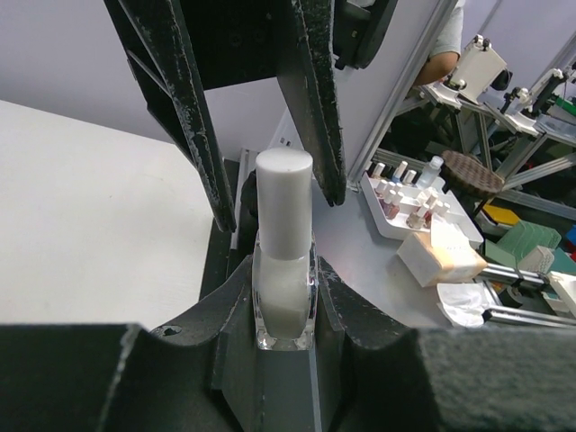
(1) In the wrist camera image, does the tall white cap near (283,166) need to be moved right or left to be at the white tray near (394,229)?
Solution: right
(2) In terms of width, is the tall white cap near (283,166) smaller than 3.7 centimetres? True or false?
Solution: true
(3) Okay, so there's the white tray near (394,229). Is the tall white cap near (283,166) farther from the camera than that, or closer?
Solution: closer
